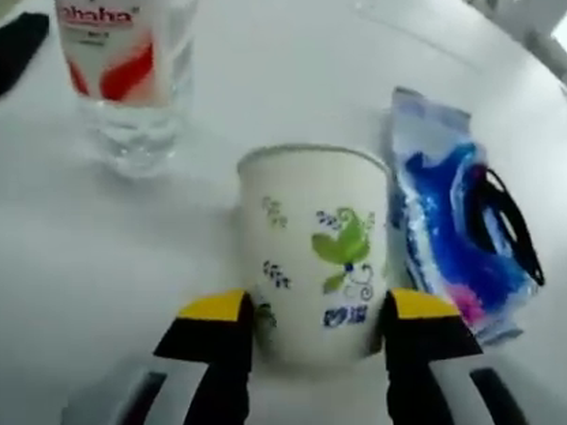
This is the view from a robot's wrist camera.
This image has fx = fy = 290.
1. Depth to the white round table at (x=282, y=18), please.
The depth is 25.3 centimetres.
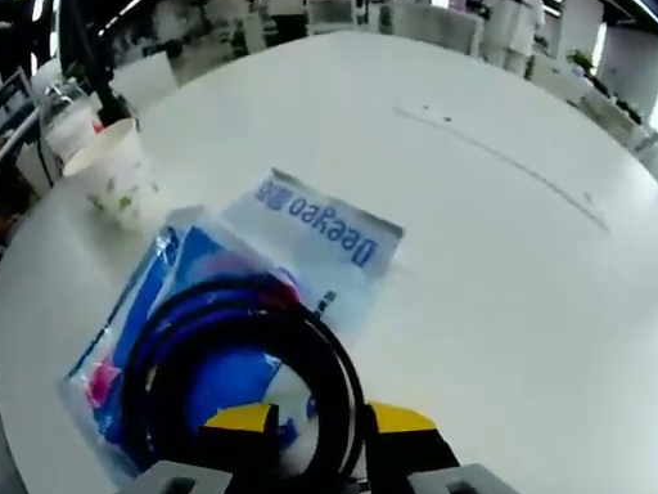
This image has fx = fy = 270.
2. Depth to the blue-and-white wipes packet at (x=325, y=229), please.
The depth is 15.4 centimetres.
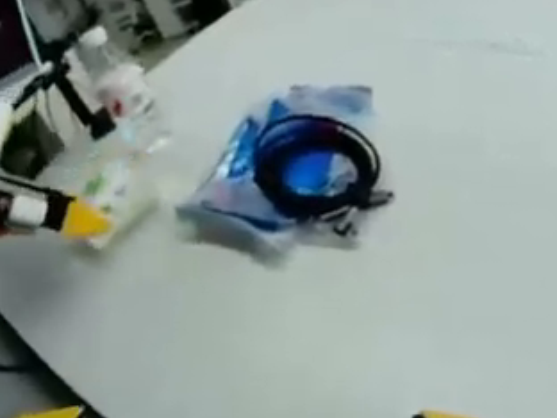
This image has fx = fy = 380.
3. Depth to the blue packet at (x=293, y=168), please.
The depth is 32.8 centimetres.
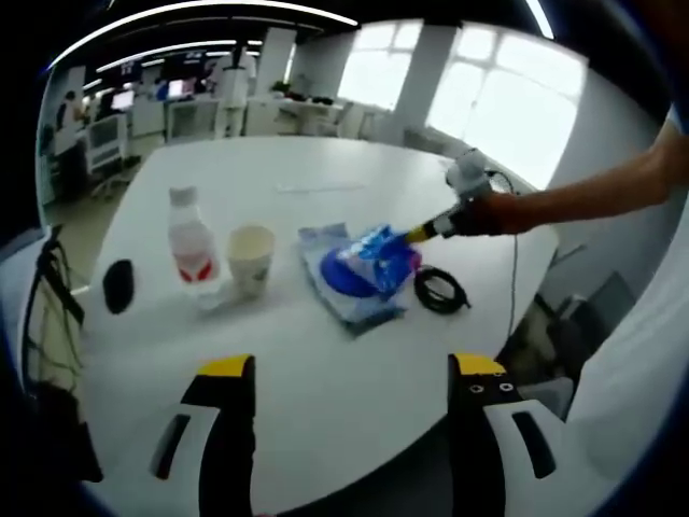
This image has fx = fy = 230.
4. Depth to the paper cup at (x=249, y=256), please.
The depth is 27.0 centimetres.
